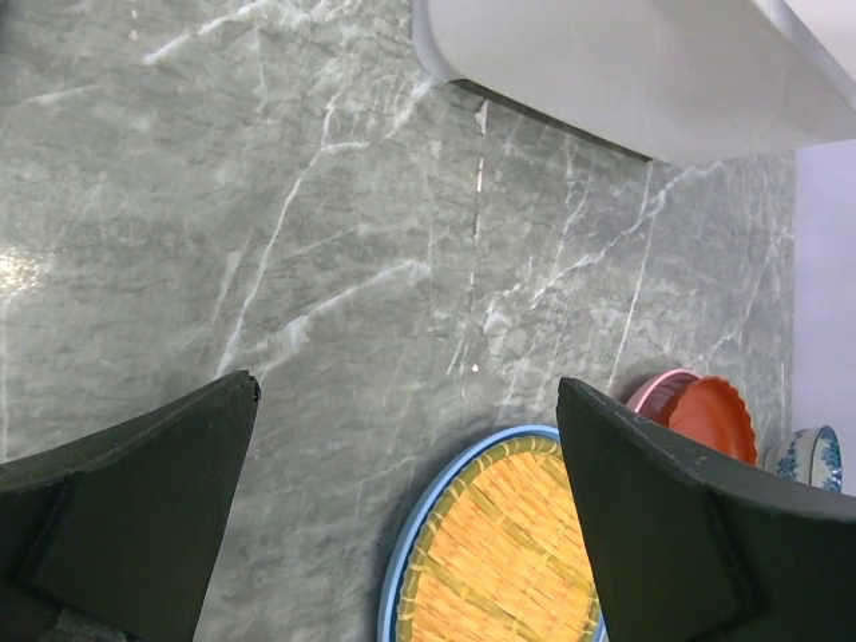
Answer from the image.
After the wrist spins the camera 180 degrees about its viewing axis, where does the pink plate at pixel column 649, row 400 appear, left or right?
Left
Which half of the photo could you skip when looking for the part of the pink plate at pixel column 649, row 400, left or right?
Left
